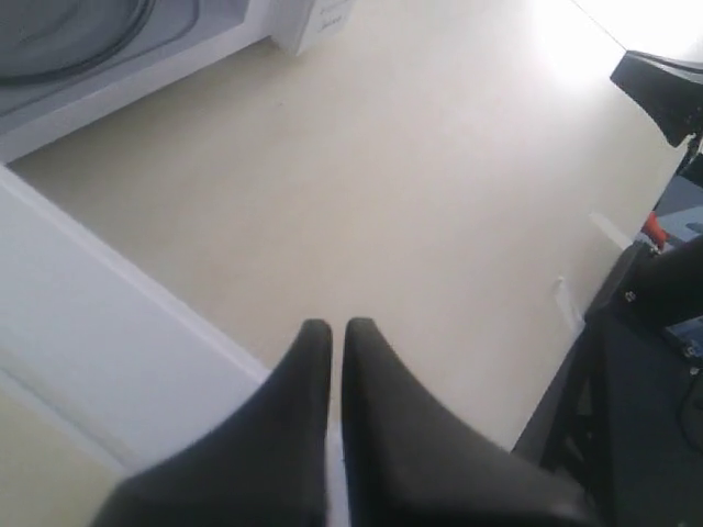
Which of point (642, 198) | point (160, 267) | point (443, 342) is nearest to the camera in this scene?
point (160, 267)

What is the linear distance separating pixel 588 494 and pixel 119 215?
0.531 meters

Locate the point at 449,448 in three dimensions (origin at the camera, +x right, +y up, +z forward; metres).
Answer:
(0.013, -0.027, 0.069)

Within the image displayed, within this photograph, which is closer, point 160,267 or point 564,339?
point 160,267

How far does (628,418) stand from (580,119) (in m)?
0.347

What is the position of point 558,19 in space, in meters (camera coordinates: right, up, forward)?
(0.283, 0.298, 0.740)

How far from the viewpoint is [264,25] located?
0.479m

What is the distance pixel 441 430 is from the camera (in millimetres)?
74

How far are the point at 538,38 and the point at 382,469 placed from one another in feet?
2.441

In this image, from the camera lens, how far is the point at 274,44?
0.557m

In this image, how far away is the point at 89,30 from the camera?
0.425 metres

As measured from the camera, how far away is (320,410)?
0.269ft

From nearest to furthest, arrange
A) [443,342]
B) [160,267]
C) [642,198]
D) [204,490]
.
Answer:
[204,490], [160,267], [443,342], [642,198]

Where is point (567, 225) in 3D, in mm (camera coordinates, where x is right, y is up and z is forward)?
(232, 14, 579)

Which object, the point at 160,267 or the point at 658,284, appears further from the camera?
the point at 658,284

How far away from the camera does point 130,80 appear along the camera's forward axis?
1.421 feet

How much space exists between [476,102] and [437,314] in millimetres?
269

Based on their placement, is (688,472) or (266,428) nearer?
(266,428)

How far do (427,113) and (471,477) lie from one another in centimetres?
55.0

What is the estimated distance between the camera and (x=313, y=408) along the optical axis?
0.263 feet

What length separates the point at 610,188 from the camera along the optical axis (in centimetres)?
62.5

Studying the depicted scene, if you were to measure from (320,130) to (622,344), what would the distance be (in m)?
0.359

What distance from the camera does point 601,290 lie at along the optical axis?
55.7 centimetres
